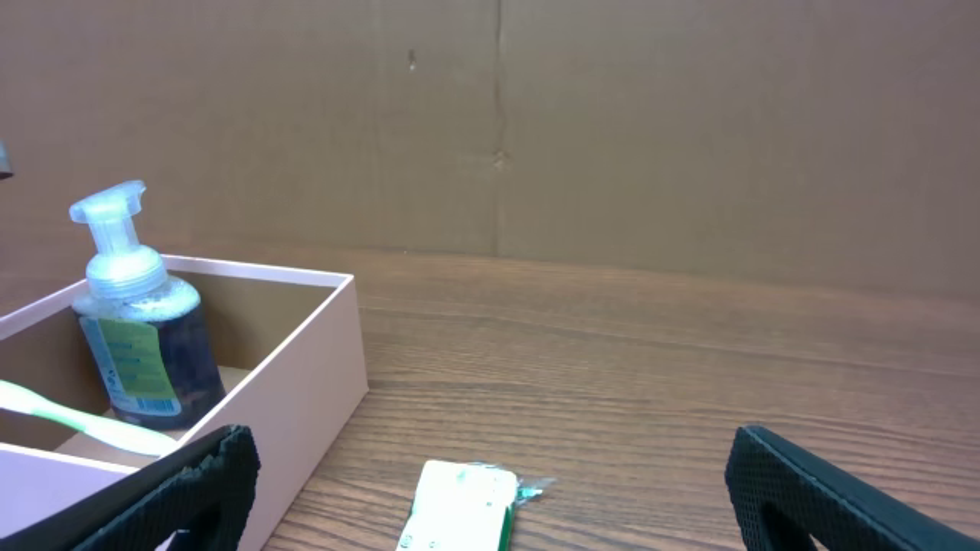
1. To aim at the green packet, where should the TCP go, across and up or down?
left: 0.4 in, then down: 6.3 in
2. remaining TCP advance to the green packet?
around 5.2 in
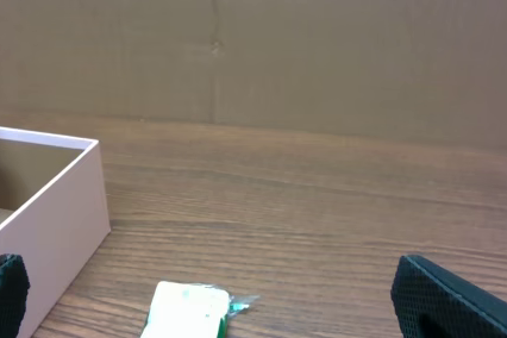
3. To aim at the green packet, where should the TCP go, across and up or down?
left: 0.4 in, then down: 6.3 in
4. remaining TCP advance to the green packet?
around 5.2 in
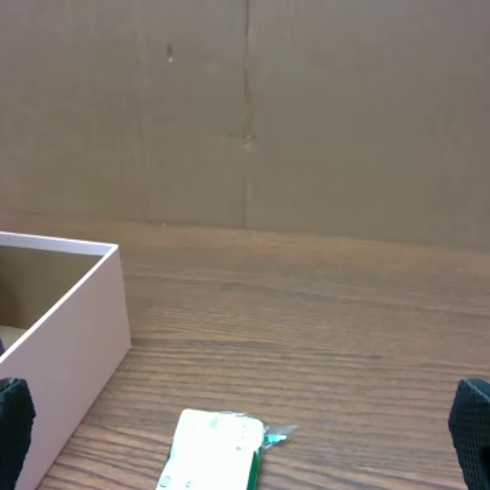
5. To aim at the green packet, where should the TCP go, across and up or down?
left: 0.4 in, then down: 6.3 in
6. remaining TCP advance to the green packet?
around 5.2 in
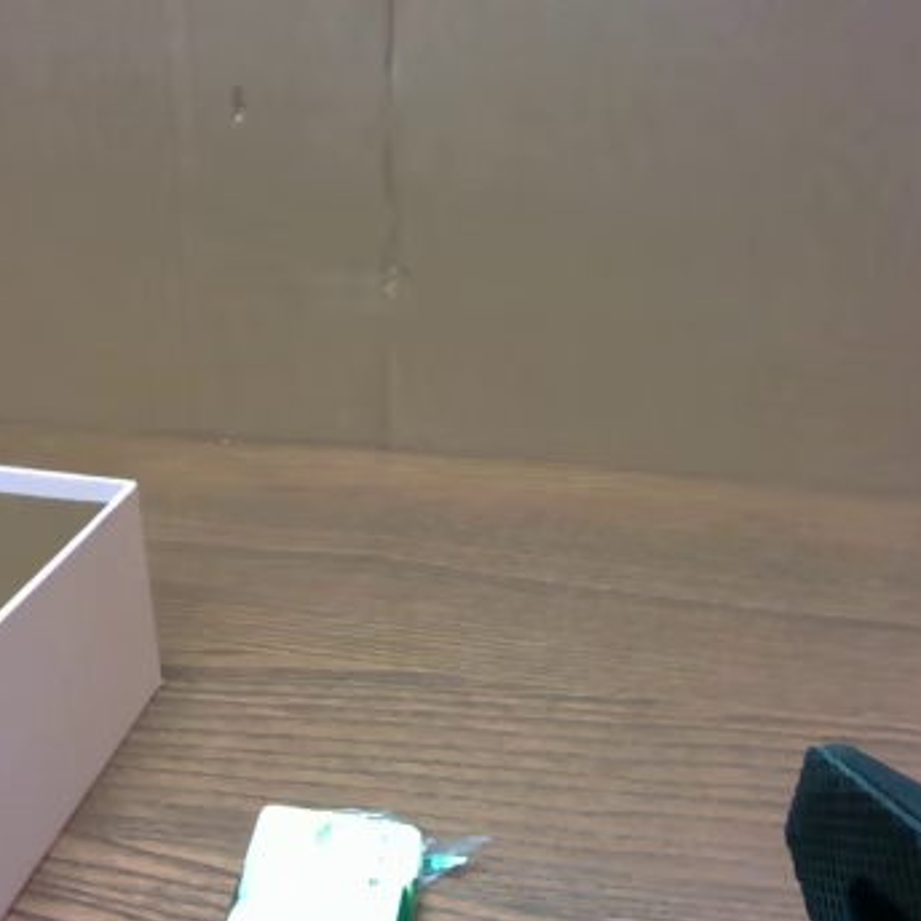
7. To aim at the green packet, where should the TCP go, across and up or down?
left: 0.4 in, then down: 6.3 in
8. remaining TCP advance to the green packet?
around 5.2 in
